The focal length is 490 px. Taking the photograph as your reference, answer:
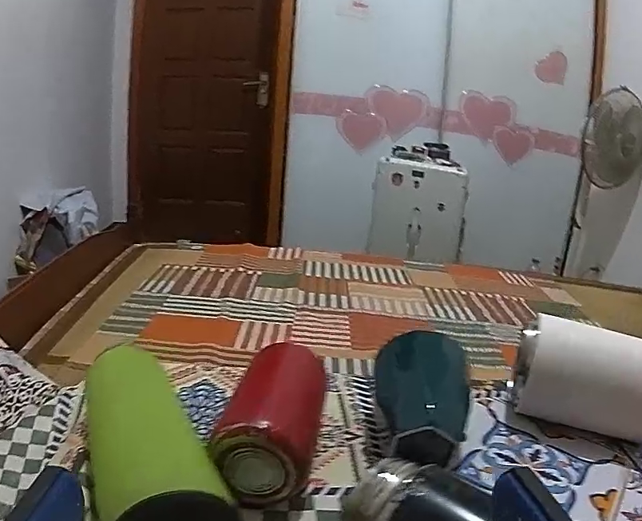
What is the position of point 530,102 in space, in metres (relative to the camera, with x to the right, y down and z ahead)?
(1.005, -0.785, 2.134)

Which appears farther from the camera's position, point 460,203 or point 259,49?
point 259,49

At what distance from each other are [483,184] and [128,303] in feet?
5.867

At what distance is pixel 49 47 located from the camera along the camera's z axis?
1788 millimetres

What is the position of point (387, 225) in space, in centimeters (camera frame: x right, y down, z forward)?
(26.3, -14.2, 193.3)

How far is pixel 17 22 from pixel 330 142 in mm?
1461

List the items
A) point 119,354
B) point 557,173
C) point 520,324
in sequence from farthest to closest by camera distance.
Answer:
point 557,173
point 520,324
point 119,354

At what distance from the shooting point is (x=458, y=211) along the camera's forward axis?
1.889m

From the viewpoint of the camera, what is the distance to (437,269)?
141.9 cm

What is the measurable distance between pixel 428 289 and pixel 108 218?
2190 millimetres

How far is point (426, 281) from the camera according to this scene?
129.9 centimetres

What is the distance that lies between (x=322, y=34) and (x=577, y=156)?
135.9 cm

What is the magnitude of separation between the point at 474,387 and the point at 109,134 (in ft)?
9.181

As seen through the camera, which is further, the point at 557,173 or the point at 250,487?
the point at 557,173

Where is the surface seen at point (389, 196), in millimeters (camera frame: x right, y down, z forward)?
(266, -252, 1898)

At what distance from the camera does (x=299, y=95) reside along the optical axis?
7.035 feet

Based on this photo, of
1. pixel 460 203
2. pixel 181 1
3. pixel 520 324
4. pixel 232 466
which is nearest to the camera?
pixel 232 466

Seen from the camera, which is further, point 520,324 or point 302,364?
point 520,324

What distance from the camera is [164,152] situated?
2771mm

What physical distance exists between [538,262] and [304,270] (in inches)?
61.44

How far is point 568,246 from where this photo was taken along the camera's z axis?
218.0 cm

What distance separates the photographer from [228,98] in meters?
2.691

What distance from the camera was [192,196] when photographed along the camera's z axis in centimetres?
284.0
